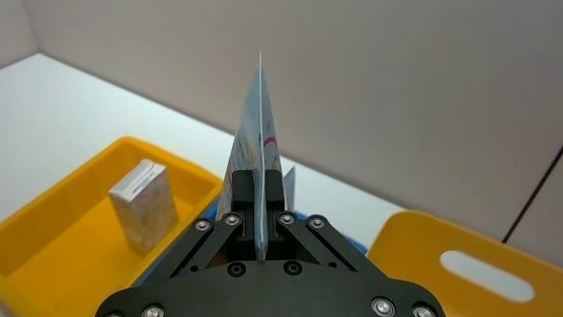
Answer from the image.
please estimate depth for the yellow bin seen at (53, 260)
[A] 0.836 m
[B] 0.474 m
[B]
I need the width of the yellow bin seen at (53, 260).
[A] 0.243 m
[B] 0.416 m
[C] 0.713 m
[A]
